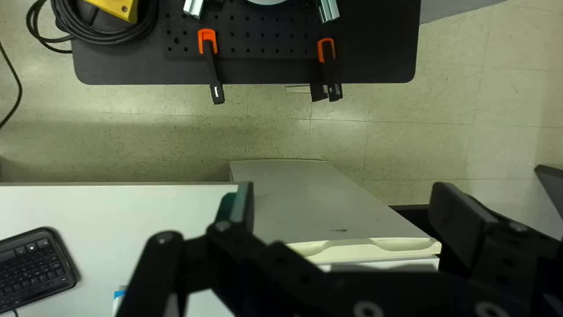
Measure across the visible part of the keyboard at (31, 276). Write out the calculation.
Actual span ≈ 17.2 cm
Endpoints: (17, 235), (40, 299)
Span in the image = √((40 − 17)² + (299 − 235)²) = 68 px
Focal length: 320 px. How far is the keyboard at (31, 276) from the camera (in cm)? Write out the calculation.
Distance from the camera = focal length × actual span ÷ span in the image = 320 × 17.2 ÷ 68 = 80.9 cm
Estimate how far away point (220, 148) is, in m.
1.580
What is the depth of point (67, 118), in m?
1.455
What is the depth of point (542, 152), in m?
1.884
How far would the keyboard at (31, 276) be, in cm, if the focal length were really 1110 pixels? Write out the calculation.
Distance from the camera = focal length × actual span ÷ span in the image = 1110 × 17.2 ÷ 68 = 280.8 cm
